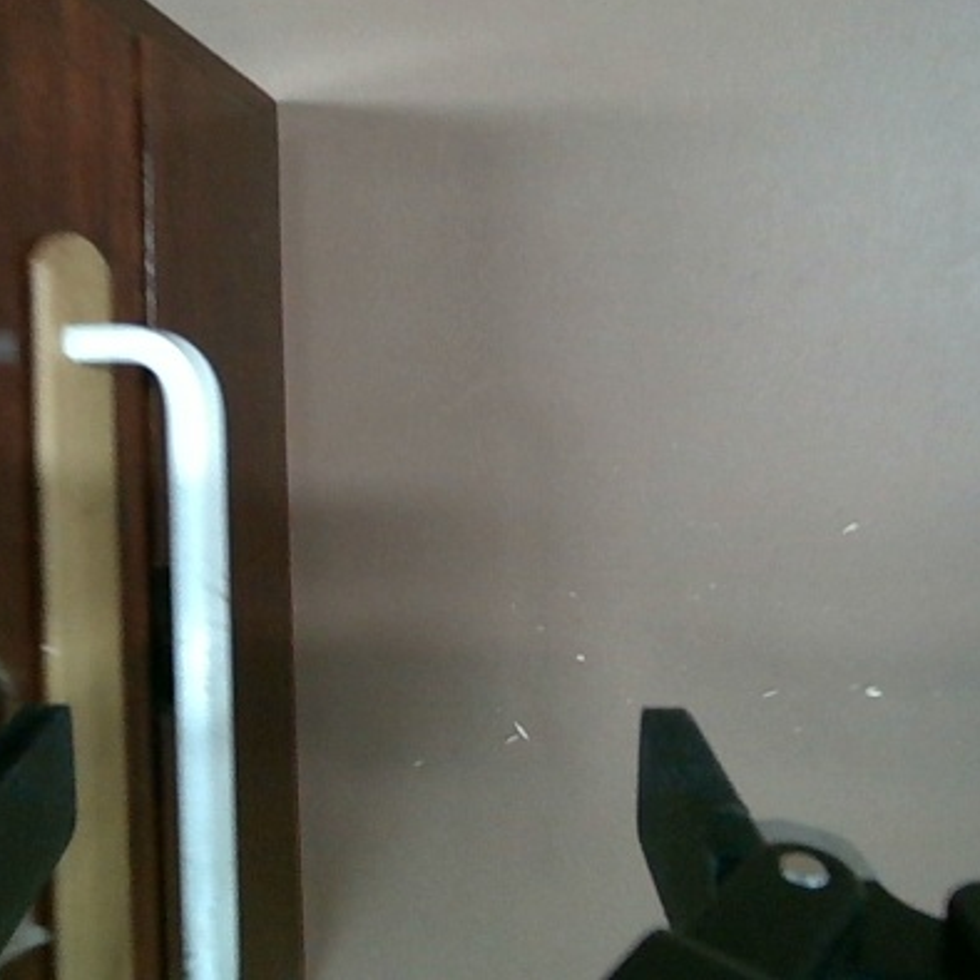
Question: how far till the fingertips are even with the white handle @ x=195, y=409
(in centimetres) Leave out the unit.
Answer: 4.3

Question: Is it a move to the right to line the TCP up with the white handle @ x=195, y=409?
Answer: No

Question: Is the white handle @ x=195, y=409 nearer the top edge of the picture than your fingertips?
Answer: Yes

